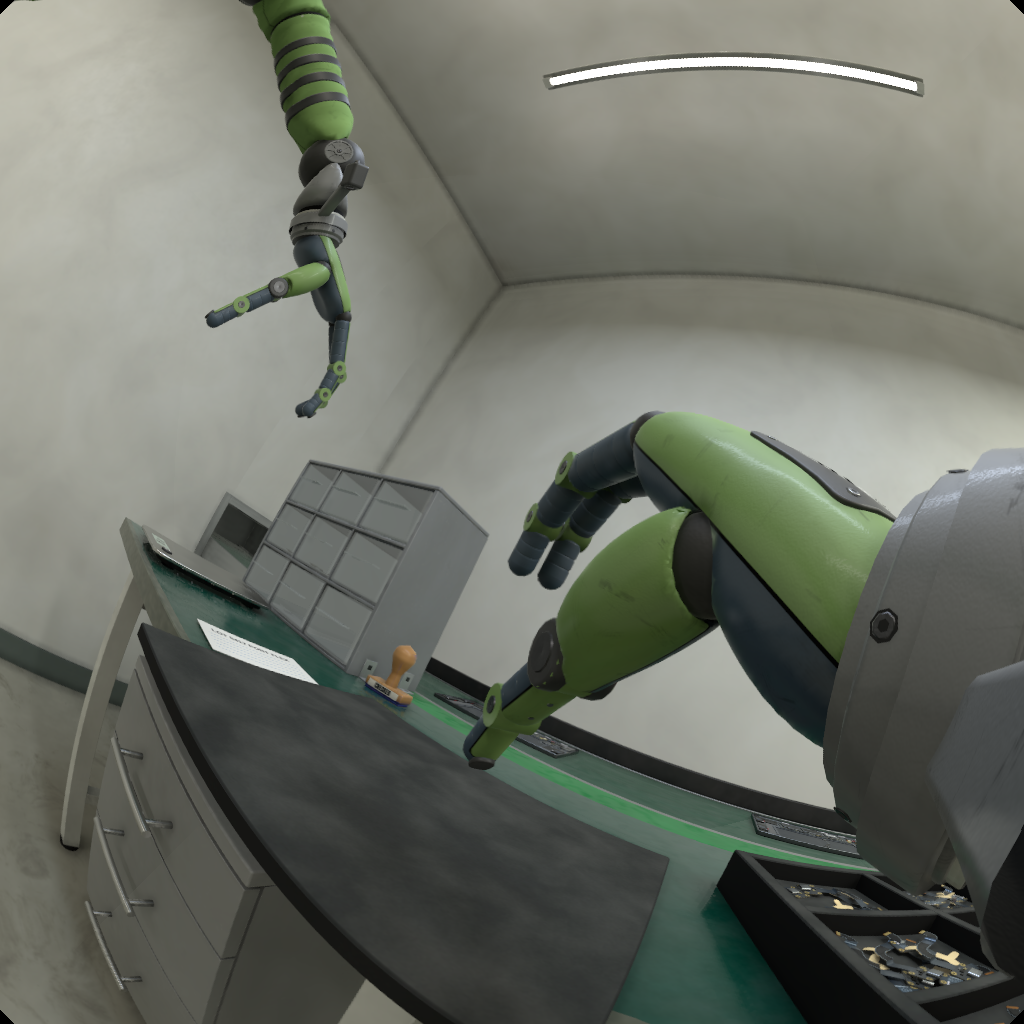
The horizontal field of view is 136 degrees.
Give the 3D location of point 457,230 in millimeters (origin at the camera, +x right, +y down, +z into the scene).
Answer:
(-284, -1469, 1904)

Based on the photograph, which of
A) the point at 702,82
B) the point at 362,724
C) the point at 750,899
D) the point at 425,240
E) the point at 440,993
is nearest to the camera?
the point at 440,993

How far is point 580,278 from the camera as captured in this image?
2.019 m

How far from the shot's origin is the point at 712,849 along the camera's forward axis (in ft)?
1.023

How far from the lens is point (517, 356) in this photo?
187.5 centimetres

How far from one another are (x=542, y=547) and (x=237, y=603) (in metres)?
0.562

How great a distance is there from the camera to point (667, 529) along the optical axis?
80mm

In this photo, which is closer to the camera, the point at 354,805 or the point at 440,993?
the point at 440,993

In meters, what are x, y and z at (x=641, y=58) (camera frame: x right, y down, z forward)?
(0.368, -1.288, 0.690)

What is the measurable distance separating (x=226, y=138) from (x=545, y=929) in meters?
1.964

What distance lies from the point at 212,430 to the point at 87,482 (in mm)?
484

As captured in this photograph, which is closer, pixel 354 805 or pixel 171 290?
pixel 354 805

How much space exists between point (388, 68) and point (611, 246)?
1.402 meters

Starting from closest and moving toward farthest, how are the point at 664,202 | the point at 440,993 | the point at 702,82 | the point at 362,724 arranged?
the point at 440,993 < the point at 362,724 < the point at 702,82 < the point at 664,202

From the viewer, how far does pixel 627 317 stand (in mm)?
1710

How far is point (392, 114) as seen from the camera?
1.353 meters

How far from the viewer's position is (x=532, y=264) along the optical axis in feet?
6.757

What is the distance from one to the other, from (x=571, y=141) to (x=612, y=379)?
1074 millimetres

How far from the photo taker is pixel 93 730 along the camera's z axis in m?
0.443

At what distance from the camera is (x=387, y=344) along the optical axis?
1756mm

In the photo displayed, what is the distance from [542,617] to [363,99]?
2277 millimetres

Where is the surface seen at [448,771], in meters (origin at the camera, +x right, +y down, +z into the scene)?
(-0.051, 0.208, 0.299)
